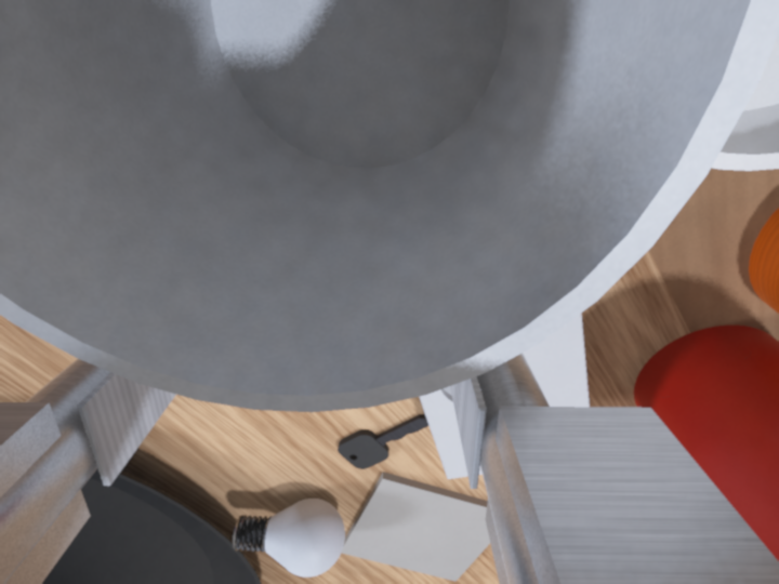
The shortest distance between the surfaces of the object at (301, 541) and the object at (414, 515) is 1.0 centimetres.
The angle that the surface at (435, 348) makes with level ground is 90°.
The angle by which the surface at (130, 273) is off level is 90°.
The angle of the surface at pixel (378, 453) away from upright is 90°.
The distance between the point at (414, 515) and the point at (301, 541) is 6.2 centimetres.
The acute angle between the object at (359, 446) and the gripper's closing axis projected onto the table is 37°.
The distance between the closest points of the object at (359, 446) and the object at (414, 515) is 1.0 centimetres.
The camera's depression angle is 59°.
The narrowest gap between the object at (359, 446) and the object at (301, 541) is 2.9 centimetres.
